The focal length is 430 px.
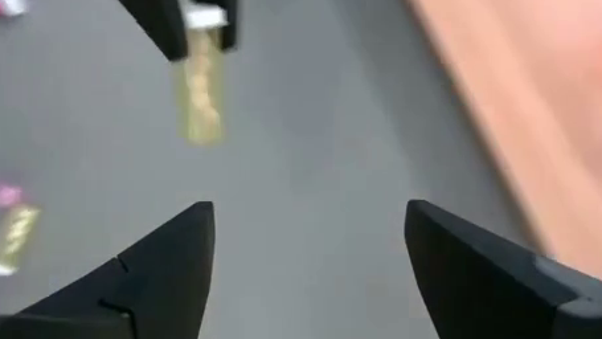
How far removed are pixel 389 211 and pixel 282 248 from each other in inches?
3.87

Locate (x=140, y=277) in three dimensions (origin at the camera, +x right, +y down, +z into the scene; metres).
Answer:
(-0.025, 0.017, 0.066)

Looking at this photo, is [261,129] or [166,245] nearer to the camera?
[166,245]

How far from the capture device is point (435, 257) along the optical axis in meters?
0.095

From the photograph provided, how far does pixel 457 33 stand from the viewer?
0.363m

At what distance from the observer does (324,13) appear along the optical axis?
1.406ft

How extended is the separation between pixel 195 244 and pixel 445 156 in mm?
337

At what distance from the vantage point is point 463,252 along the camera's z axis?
0.277 ft

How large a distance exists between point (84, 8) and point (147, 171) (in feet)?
0.682

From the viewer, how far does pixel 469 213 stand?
37.2 cm

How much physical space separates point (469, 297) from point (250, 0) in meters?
0.416

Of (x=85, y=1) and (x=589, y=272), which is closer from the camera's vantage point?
(x=589, y=272)

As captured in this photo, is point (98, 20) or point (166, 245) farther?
point (98, 20)

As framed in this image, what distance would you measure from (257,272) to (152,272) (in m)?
0.313

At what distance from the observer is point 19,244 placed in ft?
1.258

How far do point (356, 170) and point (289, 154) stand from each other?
63 mm

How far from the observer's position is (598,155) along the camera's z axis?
1.081 feet

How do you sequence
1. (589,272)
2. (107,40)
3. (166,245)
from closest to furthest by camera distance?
1. (166,245)
2. (589,272)
3. (107,40)

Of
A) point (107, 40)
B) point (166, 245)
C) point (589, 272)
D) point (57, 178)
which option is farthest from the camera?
point (107, 40)

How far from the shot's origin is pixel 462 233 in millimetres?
89

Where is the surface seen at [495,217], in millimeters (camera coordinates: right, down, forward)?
(163, 40, 369)

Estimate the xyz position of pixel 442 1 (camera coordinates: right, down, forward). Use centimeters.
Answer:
(12.3, -14.5, 37.1)

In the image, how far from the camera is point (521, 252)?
0.080 meters
